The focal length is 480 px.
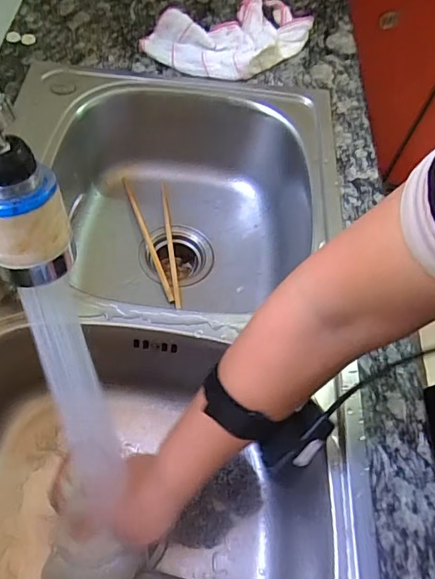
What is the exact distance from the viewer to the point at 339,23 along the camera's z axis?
807 mm

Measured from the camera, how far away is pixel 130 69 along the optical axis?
70.0cm

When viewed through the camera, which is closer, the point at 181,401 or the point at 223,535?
the point at 223,535

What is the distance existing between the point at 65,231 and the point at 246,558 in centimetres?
42.8

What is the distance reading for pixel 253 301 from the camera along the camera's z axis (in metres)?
0.67

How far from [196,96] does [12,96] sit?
0.26 m

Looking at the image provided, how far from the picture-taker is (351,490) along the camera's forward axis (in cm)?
41.7

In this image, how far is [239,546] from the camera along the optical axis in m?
0.50

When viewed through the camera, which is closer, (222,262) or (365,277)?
(365,277)

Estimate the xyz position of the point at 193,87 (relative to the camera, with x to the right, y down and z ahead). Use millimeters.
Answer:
(-39, -279, 681)

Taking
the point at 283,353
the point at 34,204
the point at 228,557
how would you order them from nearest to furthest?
1. the point at 34,204
2. the point at 283,353
3. the point at 228,557

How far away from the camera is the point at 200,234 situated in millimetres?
731

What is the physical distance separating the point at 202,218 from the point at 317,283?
0.45 meters

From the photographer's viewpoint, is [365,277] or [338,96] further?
[338,96]

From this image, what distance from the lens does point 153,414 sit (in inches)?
22.18

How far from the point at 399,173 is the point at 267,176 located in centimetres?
90.3

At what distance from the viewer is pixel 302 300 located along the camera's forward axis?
32.9 cm

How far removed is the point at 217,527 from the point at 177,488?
161 mm

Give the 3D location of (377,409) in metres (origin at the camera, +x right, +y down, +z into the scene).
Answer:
(0.144, 0.114, 0.460)

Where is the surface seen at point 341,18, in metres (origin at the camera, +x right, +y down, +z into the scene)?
(0.190, -0.431, 0.817)

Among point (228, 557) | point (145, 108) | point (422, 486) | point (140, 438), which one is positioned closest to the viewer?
point (422, 486)

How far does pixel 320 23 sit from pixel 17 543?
2.756 feet

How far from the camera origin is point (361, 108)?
70.0 cm
